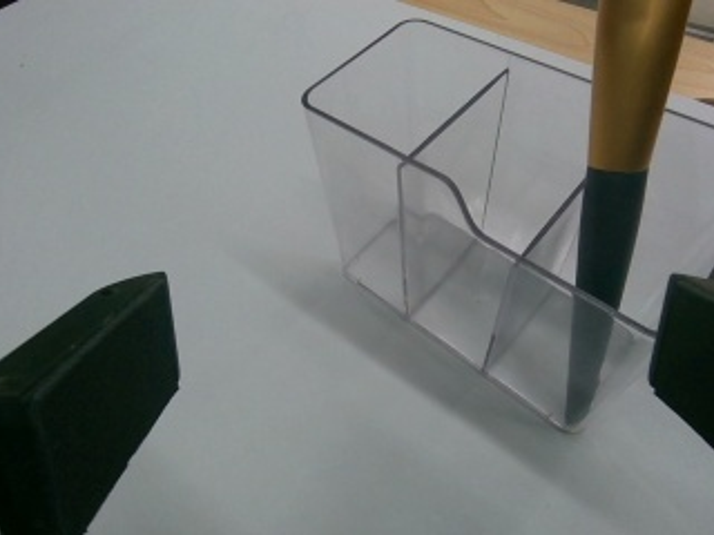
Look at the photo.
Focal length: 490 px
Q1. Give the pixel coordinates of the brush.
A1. (x=619, y=168)

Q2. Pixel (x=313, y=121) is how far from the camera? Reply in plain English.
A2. Pixel (x=313, y=121) sits about 6.2 in away.

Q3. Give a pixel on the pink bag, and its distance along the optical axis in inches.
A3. This image doesn't seem to have a pink bag in it.

